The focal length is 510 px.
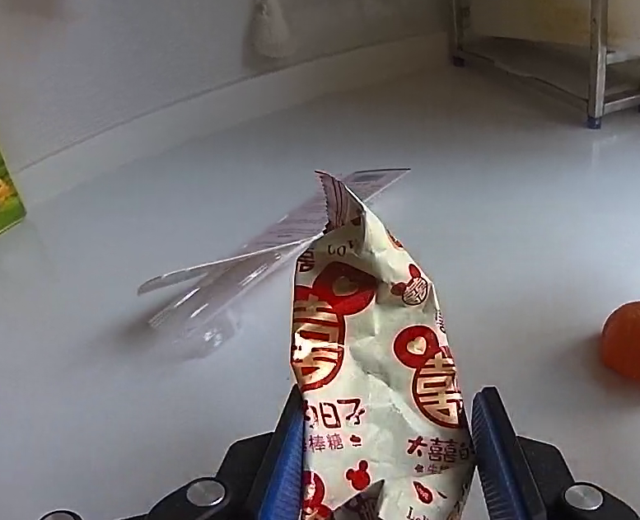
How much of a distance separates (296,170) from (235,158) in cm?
7.2

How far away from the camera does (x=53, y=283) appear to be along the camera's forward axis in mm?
335

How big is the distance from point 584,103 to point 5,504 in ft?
1.58

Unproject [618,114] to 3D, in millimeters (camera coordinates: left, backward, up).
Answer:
(-259, -376, 132)

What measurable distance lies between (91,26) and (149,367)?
0.34 meters

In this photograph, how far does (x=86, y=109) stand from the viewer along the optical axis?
0.44m

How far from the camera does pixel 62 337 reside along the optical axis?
11.17 inches

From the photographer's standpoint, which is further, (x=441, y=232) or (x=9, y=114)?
(x=9, y=114)

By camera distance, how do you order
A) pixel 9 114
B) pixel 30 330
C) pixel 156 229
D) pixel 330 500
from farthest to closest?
pixel 9 114, pixel 156 229, pixel 30 330, pixel 330 500

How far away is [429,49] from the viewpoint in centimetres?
52.0

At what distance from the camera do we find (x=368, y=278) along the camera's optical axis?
12.5 centimetres

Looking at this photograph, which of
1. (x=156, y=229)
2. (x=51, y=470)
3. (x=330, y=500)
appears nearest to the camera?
(x=330, y=500)

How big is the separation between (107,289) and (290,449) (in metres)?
0.26

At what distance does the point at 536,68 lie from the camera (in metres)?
0.41

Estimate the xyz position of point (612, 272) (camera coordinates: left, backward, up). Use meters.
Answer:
(-0.153, -0.233, -0.006)

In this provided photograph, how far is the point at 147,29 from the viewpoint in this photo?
16.63 inches

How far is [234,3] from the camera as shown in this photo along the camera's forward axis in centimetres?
43.7

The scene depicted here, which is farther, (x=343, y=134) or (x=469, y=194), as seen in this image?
(x=343, y=134)

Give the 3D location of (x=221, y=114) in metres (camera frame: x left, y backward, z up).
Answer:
(0.102, -0.486, 0.144)

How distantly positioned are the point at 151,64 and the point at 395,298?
0.42 metres

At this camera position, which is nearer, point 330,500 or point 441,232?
point 330,500

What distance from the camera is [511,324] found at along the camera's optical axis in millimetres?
223

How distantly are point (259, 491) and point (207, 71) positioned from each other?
0.46m
